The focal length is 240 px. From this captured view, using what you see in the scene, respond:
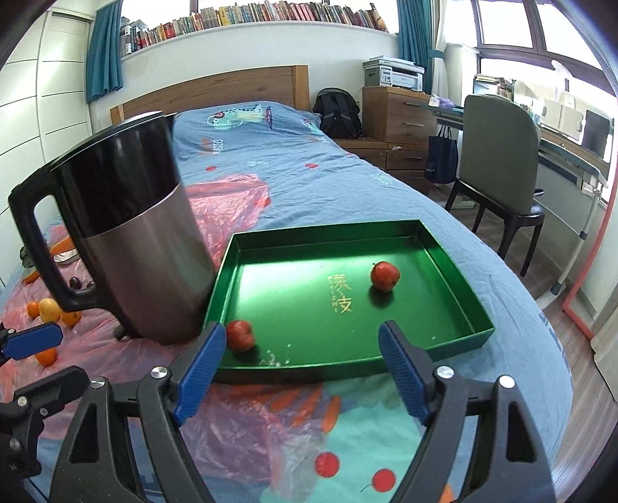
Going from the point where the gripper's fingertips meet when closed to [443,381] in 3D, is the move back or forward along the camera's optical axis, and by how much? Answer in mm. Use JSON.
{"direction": "back", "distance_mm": 69}

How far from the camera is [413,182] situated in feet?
5.454

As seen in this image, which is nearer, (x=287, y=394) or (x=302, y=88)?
(x=287, y=394)

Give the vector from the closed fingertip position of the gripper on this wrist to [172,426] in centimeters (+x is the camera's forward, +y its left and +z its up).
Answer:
(-8.1, 3.9, -1.2)

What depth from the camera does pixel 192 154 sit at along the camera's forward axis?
96.5 centimetres

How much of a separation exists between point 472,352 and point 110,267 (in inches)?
14.62

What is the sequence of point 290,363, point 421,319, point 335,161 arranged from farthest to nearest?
point 335,161 > point 421,319 > point 290,363

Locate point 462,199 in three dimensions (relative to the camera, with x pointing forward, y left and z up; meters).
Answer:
(1.567, -1.313, 0.486)

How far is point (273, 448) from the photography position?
0.458 ft

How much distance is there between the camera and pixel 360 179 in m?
0.593

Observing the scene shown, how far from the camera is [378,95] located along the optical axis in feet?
4.388

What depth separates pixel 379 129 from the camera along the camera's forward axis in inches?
58.15

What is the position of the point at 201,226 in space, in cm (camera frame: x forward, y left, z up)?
(40.2, 18.2, 5.9)

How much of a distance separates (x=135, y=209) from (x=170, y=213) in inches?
1.48

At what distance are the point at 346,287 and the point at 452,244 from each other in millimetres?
203

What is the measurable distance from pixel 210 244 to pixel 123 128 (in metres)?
0.254

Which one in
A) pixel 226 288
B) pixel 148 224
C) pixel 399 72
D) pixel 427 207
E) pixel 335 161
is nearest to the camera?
pixel 148 224

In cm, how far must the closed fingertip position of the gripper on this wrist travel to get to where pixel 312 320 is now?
12.9

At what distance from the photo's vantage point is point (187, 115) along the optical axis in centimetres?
105.0

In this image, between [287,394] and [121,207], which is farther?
[287,394]

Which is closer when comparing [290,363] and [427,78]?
[290,363]

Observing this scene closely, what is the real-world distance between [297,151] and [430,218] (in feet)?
2.175

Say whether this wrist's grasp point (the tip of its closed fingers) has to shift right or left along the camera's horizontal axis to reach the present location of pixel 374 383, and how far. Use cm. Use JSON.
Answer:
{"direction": "right", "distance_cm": 6.7}

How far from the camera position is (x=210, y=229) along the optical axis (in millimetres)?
389

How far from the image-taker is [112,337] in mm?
226

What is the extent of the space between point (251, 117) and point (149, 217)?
4.011 ft

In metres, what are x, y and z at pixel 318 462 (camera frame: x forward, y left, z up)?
(0.134, -0.013, -0.158)
